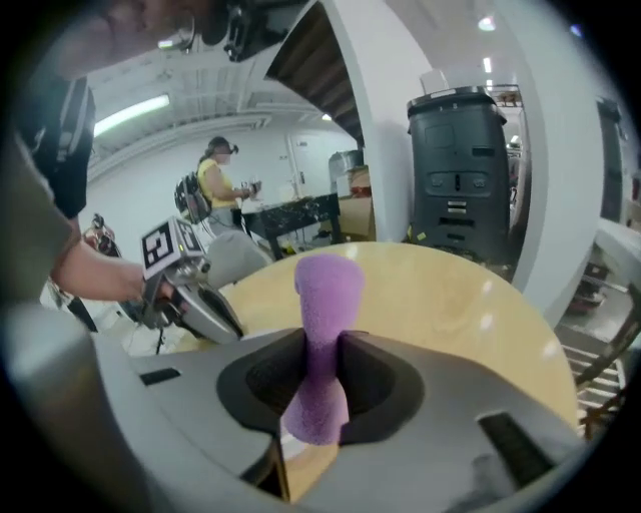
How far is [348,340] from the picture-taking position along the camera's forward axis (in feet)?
0.30

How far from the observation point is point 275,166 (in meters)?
2.61

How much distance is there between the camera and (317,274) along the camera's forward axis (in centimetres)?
10.3

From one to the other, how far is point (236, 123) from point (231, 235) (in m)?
2.63

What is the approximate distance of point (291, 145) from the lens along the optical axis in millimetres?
2645

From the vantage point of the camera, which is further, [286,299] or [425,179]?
[425,179]

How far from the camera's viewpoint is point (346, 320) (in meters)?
0.10

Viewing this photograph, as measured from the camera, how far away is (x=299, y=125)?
2.59 meters

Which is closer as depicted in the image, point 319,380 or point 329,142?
point 319,380

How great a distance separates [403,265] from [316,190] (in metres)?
3.19

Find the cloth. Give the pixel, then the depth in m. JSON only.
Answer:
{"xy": [326, 300], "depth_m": 0.099}

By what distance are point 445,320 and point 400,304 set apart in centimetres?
6.5

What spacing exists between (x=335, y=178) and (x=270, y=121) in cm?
186.9

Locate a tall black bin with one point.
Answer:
(460, 169)

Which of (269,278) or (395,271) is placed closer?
(395,271)

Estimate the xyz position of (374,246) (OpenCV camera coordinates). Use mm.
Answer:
(137, -21, 384)

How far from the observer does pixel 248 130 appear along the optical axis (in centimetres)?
216.8

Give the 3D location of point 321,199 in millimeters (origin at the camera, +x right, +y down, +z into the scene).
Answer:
(-5, -312, 827)

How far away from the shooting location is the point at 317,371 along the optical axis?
0.10 m
